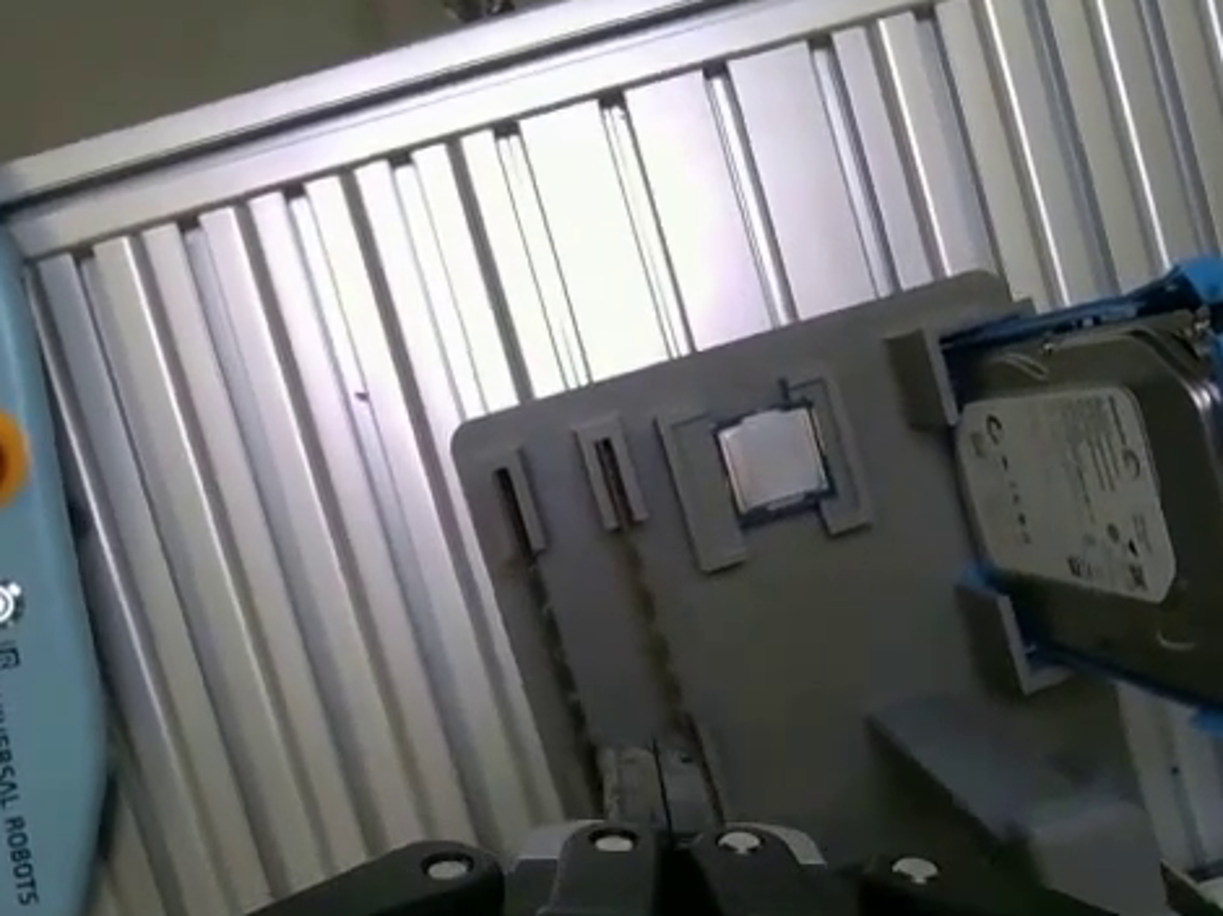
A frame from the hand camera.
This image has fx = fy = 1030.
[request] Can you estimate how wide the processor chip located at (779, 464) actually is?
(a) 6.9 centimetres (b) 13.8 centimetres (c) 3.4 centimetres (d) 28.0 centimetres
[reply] c
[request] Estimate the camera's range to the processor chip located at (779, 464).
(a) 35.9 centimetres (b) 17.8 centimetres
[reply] a
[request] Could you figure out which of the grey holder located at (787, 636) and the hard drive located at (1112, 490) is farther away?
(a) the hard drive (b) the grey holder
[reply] b
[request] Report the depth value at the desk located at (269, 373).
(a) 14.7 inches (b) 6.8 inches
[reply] a
